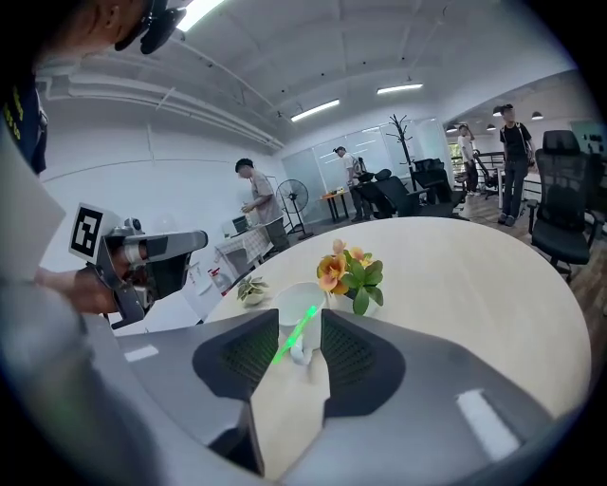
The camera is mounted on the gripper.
Q: How far is the cup from me, looking through this camera? Use a full sentence.
A: The distance between the lens and the cup is 0.29 m.
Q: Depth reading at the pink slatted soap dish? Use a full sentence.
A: I don't see any pink slatted soap dish in this image.
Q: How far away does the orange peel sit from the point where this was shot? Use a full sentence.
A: The camera can't see the orange peel from here.
Q: Which one is deeper in the image, the surface at (174, 193) or the surface at (262, 121)? Use a full sentence.
A: Out of the surface at (262, 121) and the surface at (174, 193), the one further from the camera is the surface at (262, 121).
